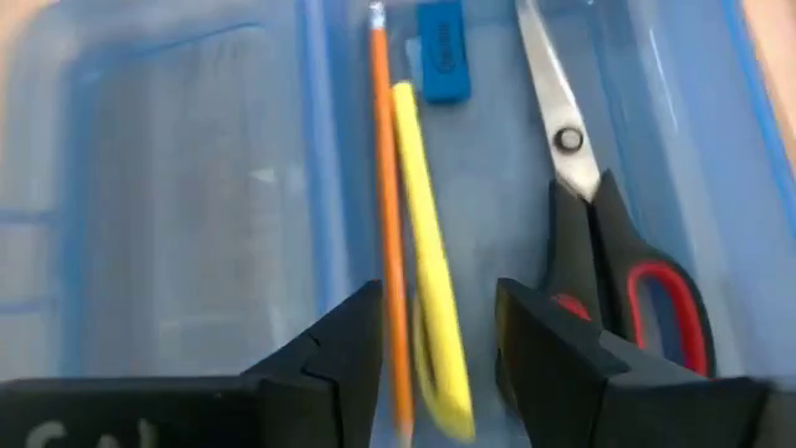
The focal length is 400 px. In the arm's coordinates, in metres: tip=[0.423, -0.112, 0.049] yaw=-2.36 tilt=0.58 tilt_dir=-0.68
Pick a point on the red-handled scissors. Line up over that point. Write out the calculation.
Red-handled scissors: at (598, 250)
Where the gripper would land: (437, 303)
Error right in the image ≈ 0.059 m
Error up in the image ≈ 0.019 m
Image right, in the arm's axes = (cos(yaw), sin(yaw)) = (cos(-2.36), sin(-2.36)) = (-0.710, -0.704)
Image up, in the arm's axes = (-sin(yaw), cos(yaw)) = (0.704, -0.710)
Move = error right × image right + error up × image up = 0.059 × (-0.710, -0.704) + 0.019 × (0.704, -0.710) = (-0.029, -0.055) m
Goal = tip + move = (0.423, -0.112) + (-0.029, -0.055) = (0.394, -0.167) m
Distance to move = √((-0.029)² + (-0.055)²) = 0.062 m
Lined up to begin with (within 0.02 m)? 0.062 ≥ 0.02, so no
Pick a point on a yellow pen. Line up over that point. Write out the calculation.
Yellow pen: at (445, 391)
Where the gripper would land: (437, 303)
Error right in the image ≈ 0.002 m
Error up in the image ≈ -0.028 m
Image right, in the arm's axes = (cos(yaw), sin(yaw)) = (cos(-2.36), sin(-2.36)) = (-0.710, -0.704)
Image up, in the arm's axes = (-sin(yaw), cos(yaw)) = (0.704, -0.710)
Move = error right × image right + error up × image up = 0.002 × (-0.710, -0.704) + (-0.028) × (0.704, -0.710) = (-0.021, 0.018) m
Goal = tip + move = (0.423, -0.112) + (-0.021, 0.018) = (0.402, -0.094) m
Distance to move = √((-0.021)² + 0.018²) = 0.028 m
Lined up to begin with (within 0.02 m)? 0.028 ≥ 0.02, so no
